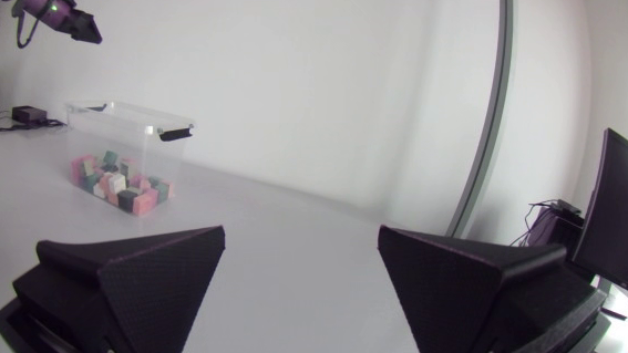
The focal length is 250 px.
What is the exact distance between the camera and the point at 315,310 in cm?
31.6

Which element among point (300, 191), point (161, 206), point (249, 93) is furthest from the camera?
point (300, 191)

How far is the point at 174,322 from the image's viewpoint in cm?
5.8

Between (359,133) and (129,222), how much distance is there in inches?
27.05

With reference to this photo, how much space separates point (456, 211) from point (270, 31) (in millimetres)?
801

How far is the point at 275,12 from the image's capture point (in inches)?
26.34

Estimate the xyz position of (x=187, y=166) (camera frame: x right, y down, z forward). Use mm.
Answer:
(-397, -29, 725)

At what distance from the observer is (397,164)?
32.99 inches

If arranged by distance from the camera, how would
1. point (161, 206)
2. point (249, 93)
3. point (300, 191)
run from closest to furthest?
point (161, 206) < point (249, 93) < point (300, 191)

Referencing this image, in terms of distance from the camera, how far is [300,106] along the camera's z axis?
760 millimetres

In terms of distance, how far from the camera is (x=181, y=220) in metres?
0.427

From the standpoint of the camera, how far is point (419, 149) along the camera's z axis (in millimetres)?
832

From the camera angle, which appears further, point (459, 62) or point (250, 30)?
point (459, 62)

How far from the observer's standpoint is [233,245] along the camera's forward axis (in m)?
0.416

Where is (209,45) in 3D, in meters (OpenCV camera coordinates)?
(-0.331, -0.417, 0.678)

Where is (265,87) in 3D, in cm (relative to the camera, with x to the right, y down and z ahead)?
(-14.9, -27.3, 73.4)

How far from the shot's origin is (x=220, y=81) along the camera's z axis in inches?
28.13

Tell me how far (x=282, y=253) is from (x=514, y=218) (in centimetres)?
122.1

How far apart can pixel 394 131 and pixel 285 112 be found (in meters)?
0.367

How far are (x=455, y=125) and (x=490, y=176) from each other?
297 millimetres

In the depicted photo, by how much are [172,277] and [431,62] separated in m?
0.930

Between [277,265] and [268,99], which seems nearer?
[277,265]
